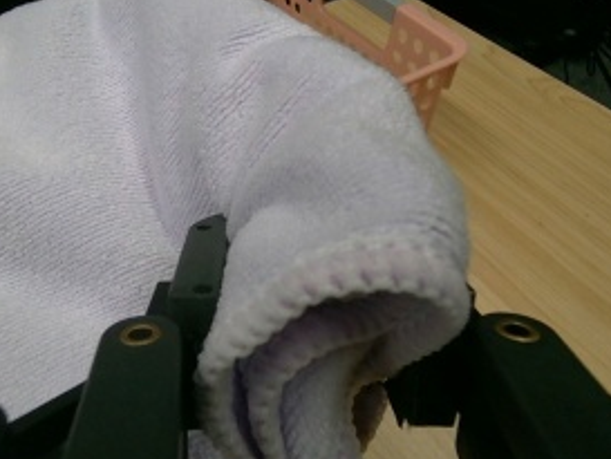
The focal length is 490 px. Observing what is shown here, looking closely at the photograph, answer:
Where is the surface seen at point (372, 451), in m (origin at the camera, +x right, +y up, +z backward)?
(0.031, -0.103, -0.232)

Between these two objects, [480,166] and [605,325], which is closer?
[605,325]

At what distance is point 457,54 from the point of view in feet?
0.92

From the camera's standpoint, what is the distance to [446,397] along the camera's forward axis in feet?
0.27

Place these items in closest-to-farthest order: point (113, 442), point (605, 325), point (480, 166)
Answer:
point (113, 442), point (605, 325), point (480, 166)

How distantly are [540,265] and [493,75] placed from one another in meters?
0.18

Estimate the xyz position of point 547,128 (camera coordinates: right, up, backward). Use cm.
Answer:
(17.4, 7.3, -36.9)

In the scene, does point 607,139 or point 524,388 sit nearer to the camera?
point 524,388

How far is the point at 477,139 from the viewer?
1.184 ft

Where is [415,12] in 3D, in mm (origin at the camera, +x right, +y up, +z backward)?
(69, 138, -312)

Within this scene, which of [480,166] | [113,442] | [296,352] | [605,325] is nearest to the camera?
[113,442]

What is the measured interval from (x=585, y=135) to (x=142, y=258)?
1.149 ft

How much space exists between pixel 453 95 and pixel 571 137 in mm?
88

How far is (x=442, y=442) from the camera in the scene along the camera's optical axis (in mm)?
236

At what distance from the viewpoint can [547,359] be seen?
67 mm

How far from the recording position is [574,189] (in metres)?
0.33

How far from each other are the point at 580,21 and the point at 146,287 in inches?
66.10

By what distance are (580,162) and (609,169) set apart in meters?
0.02

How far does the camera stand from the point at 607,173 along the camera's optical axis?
341 millimetres

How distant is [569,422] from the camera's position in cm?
5.6

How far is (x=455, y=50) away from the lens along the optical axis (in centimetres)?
28.5

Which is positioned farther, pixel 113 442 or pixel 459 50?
pixel 459 50

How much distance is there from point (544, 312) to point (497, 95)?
0.19 m
